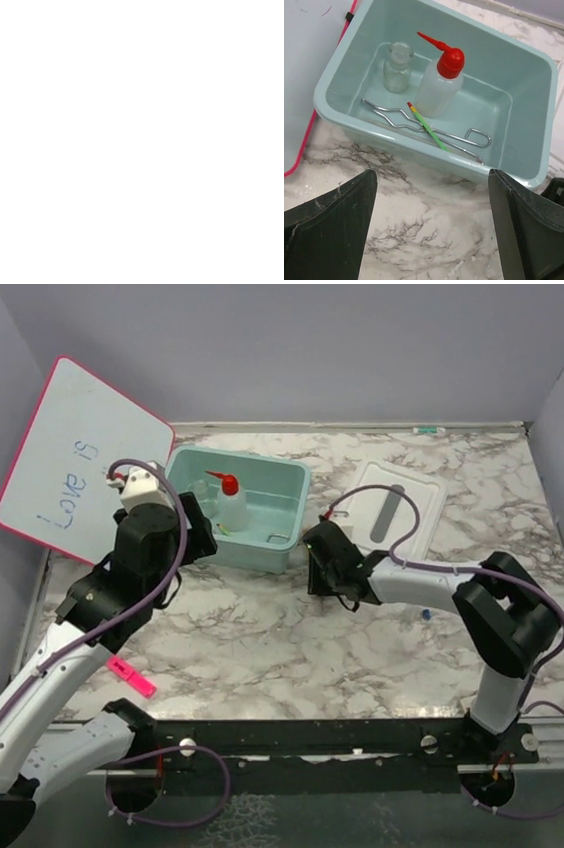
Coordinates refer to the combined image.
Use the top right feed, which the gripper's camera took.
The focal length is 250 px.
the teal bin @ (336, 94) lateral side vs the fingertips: left
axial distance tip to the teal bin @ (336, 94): 6.3 inches
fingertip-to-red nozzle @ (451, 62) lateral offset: right 0.6 inches
